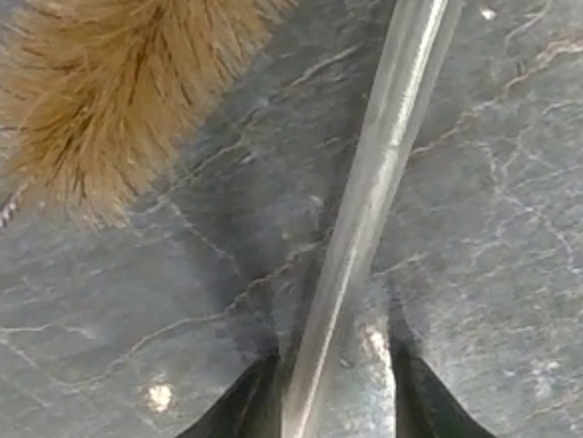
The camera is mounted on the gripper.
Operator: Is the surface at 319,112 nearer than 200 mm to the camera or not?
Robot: yes
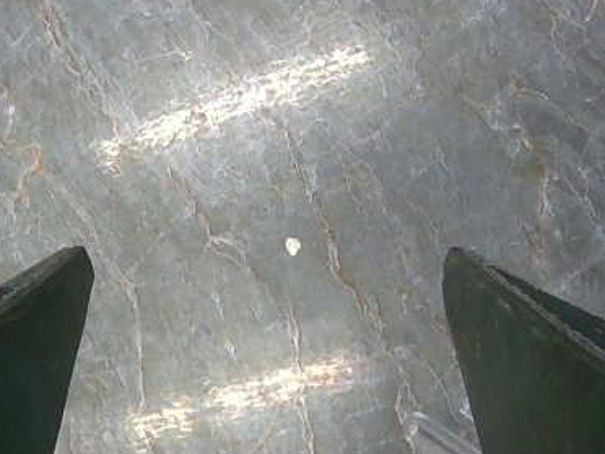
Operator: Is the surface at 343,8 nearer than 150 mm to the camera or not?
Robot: no
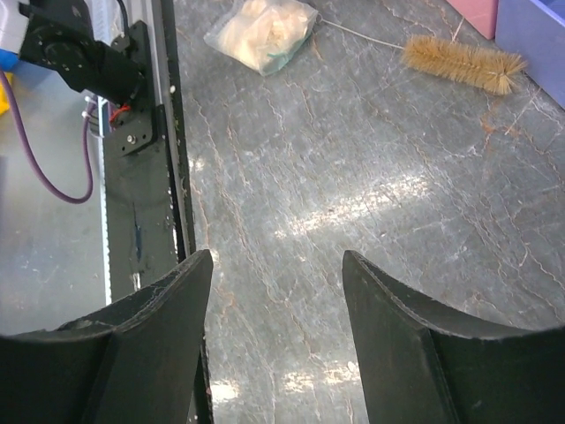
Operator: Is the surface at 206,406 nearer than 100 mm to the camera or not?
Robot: no
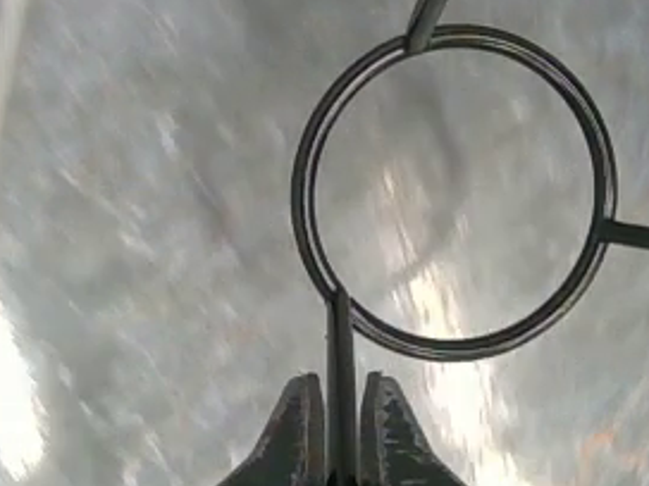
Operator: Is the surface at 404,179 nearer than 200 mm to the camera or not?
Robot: no
